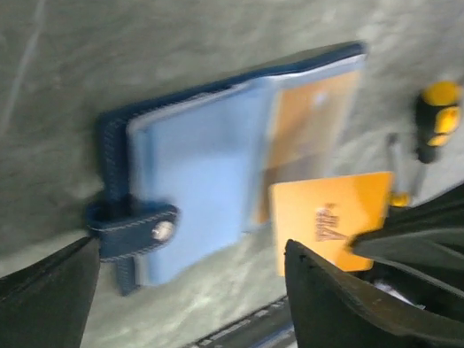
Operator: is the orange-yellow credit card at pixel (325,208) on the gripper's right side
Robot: yes
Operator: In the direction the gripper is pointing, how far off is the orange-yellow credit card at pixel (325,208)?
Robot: 3.8 cm
